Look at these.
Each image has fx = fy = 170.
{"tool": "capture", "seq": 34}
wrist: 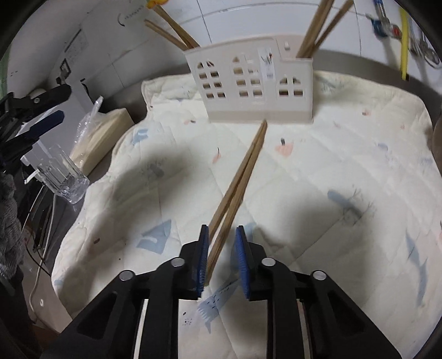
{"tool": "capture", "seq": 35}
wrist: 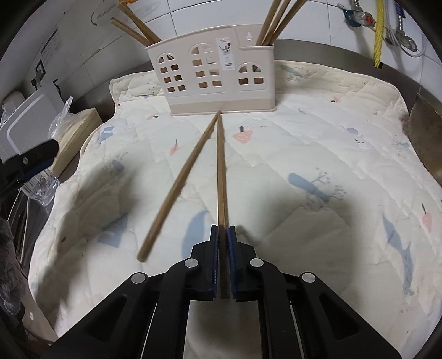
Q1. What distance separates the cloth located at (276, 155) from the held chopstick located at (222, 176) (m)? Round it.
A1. 0.06

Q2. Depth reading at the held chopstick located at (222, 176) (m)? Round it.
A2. 0.17

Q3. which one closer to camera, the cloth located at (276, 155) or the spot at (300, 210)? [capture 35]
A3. spot at (300, 210)

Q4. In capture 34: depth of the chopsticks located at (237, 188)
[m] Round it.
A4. 0.18

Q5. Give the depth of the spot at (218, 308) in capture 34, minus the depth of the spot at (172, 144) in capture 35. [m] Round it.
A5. -0.11

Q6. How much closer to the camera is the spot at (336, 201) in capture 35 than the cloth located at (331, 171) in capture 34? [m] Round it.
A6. 0.04

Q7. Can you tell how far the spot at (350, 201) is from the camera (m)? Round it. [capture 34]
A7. 0.14

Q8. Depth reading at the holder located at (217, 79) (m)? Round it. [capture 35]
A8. 0.21

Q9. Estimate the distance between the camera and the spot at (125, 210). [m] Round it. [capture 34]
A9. 0.21

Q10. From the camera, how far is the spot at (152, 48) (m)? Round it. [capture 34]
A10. 0.30

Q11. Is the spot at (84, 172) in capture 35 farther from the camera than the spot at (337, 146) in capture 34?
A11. Yes

